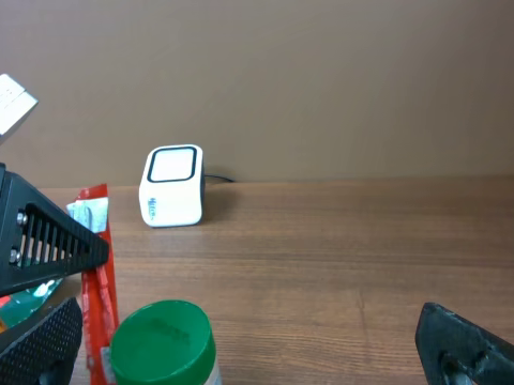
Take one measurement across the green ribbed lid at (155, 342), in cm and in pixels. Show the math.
Physical span: about 6.6 cm
Edge pixels: (111, 342), (213, 342)
Span in the image = 213 - 111 = 102 px
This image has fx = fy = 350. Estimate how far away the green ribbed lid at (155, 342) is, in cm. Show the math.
Distance = focal length * physical span / span in the image = 350 * 6.6 / 102 = 22.6 cm
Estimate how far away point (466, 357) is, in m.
0.074
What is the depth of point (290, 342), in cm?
31.2
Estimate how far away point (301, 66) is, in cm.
54.6
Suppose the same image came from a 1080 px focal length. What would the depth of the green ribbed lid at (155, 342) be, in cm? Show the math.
Distance = focal length * physical span / span in the image = 1080 * 6.6 / 102 = 69.9 cm
